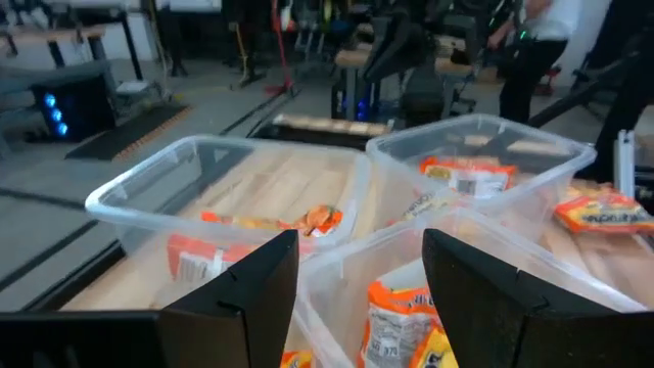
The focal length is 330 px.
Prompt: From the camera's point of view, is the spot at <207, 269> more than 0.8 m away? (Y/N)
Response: N

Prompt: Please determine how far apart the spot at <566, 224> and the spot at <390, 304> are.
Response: 0.401 m

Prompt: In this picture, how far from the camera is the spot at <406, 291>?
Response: 0.285 m

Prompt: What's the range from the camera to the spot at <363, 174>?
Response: 0.380 m

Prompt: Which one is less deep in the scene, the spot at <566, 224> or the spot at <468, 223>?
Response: the spot at <468, 223>

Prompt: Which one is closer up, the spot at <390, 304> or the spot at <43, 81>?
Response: the spot at <390, 304>

